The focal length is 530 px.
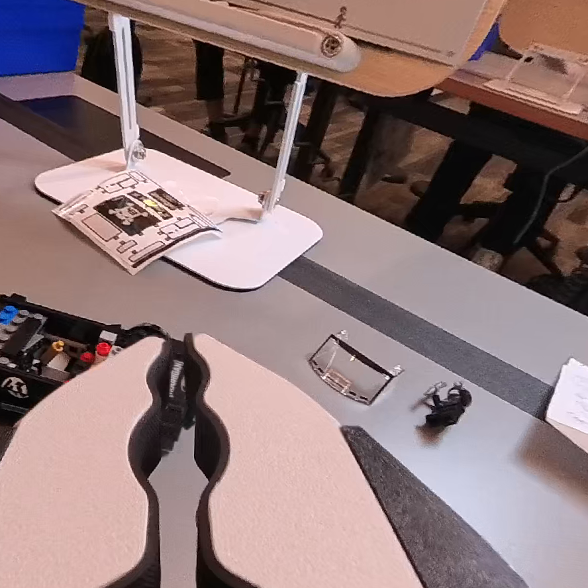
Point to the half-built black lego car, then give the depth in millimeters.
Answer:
(0, 349), 239 millimeters

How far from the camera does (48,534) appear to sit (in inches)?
2.56

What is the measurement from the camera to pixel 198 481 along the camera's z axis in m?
0.243

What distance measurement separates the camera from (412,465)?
0.990 ft

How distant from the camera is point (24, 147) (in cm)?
50.0

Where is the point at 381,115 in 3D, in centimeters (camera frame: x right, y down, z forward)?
(25.5, -56.6, 200.1)

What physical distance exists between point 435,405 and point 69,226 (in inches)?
11.55

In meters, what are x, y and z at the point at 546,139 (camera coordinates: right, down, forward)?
(0.603, -0.363, 1.600)

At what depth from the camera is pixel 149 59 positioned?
12.567 feet

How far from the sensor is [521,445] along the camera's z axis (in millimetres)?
348

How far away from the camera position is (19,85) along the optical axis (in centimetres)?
64.4

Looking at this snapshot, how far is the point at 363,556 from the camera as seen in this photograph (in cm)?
7.1
